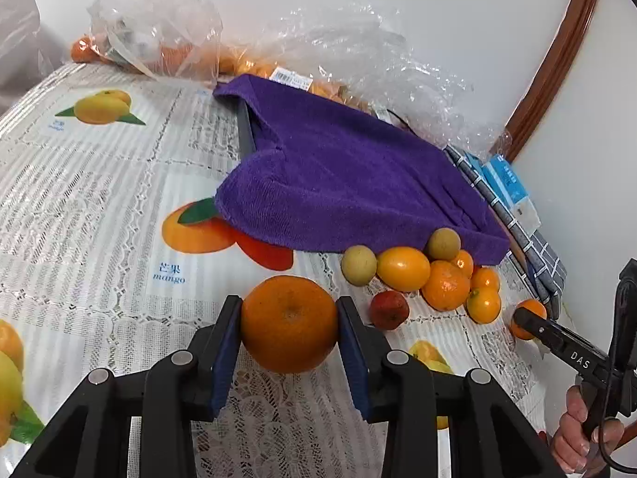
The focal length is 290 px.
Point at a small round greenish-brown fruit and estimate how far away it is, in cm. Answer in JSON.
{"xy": [359, 261], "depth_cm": 17.4}
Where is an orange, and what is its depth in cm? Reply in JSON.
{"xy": [289, 318], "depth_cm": 10.1}
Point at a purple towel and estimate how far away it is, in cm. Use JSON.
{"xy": [330, 179], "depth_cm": 25.1}
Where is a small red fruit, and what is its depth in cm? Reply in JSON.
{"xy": [390, 309], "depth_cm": 15.8}
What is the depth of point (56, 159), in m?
0.15
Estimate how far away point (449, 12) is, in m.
0.38
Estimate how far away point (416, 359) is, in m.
0.07
